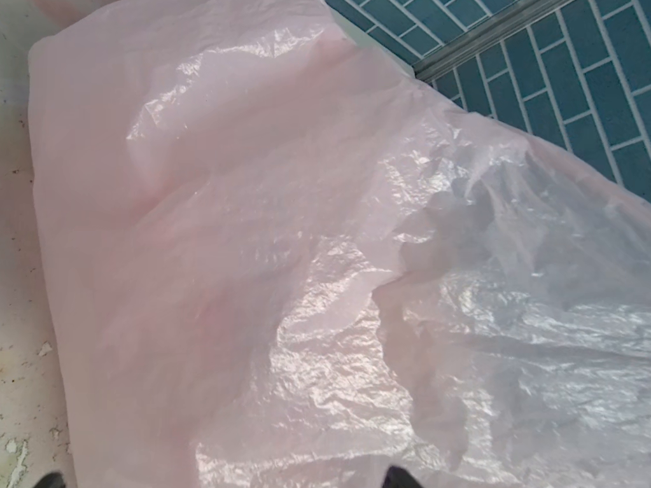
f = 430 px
Would the spot at pixel (x=216, y=8) be more than 0.5 m from the camera in this shot? Return a boolean.
False
How far away from the viewer does the spot at pixel (x=310, y=237) sit, in meters?
About 0.167 m
Compute the depth of the spot at pixel (x=641, y=190) in camera coordinates. Use meters.
About 0.764 m
Would you say the spot at pixel (x=350, y=56) lies more than 0.4 m from where the camera is? Return a boolean.
False
What's the distance to the spot at pixel (x=31, y=312) from the camera position, in meters?
About 0.230 m
please estimate depth for the spot at pixel (x=456, y=203)
Use meters.
About 0.193 m
The spot at pixel (x=419, y=414) is less than 0.08 m from camera, true? Return a boolean.
False
